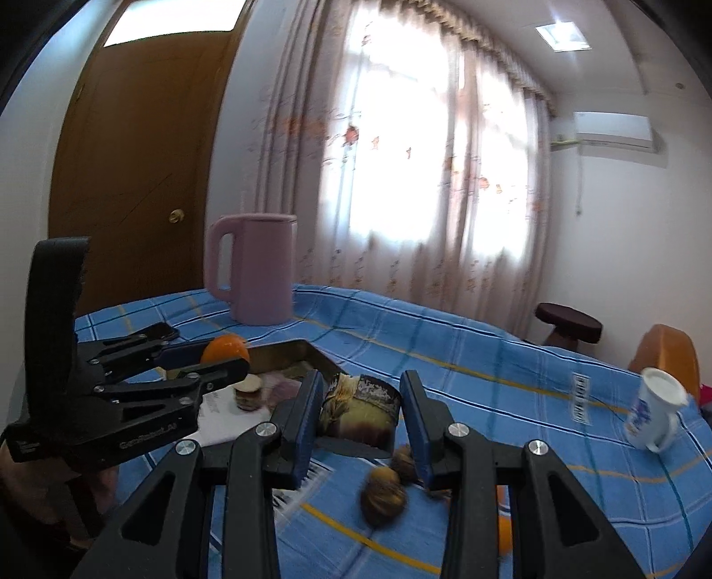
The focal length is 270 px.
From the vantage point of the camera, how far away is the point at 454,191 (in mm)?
1367

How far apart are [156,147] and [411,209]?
1.256 m

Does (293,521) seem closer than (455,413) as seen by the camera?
Yes

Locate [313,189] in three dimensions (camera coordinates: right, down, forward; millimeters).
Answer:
(-195, -495, 1067)

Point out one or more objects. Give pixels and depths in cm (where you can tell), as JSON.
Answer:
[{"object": "picture label", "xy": [362, 412], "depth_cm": 9.6}, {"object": "brown fruits", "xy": [383, 494], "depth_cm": 16.6}, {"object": "white cup", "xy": [654, 412]}]

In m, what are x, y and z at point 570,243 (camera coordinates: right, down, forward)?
(1.893, -0.563, 1.865)

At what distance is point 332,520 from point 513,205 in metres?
2.211

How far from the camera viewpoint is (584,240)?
1.739 meters

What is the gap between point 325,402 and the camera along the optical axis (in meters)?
0.104

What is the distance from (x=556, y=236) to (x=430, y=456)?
2.689 meters

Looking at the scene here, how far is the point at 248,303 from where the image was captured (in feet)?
1.633

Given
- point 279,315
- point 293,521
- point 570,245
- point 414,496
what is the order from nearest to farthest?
point 293,521 < point 414,496 < point 279,315 < point 570,245

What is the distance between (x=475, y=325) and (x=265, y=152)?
0.972 metres

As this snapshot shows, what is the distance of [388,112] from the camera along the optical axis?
1.097 metres

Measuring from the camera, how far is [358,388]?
4.04 inches

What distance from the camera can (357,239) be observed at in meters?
1.260

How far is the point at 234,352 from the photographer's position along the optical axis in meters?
0.178

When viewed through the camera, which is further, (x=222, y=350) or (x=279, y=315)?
(x=279, y=315)
